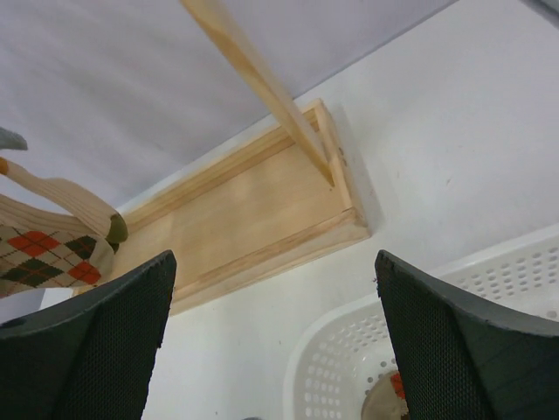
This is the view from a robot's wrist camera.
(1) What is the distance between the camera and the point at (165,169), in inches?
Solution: Maybe 30.9 in.
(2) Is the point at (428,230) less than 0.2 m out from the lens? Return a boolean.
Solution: false
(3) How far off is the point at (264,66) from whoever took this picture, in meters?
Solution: That's 0.365 m.
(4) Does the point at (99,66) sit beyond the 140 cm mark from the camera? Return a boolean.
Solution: false
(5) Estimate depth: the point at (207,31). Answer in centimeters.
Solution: Approximately 30.1 cm.
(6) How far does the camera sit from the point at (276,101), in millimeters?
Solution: I'd say 366 mm.
